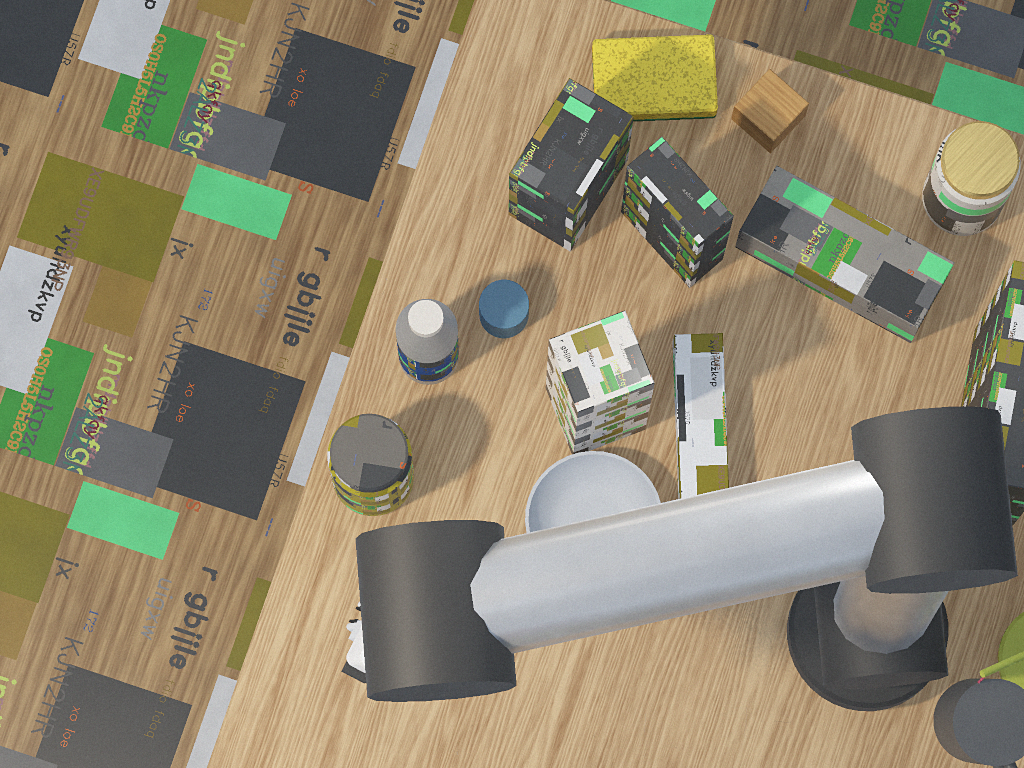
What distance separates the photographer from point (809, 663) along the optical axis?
3.595 m

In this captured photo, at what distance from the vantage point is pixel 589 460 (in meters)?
3.639

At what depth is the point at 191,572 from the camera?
4408 mm

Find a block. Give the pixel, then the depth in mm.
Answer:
(770, 110), 3675 mm

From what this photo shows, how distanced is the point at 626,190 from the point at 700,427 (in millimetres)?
219

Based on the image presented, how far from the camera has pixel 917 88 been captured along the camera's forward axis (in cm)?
451.1

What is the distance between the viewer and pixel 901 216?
370.7cm

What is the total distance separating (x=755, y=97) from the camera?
144.79 inches

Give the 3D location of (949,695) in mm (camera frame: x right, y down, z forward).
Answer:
(368, 262, 3469)

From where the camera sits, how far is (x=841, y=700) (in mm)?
3592

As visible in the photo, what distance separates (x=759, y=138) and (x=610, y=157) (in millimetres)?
190

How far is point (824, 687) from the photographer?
3.592 metres

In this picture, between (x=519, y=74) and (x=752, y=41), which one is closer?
(x=519, y=74)

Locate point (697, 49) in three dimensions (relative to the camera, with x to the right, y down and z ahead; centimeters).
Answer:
(16.7, -30.1, 370.5)

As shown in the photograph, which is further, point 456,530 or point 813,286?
point 813,286

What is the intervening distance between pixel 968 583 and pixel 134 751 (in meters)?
1.640

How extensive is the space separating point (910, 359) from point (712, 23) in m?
0.931
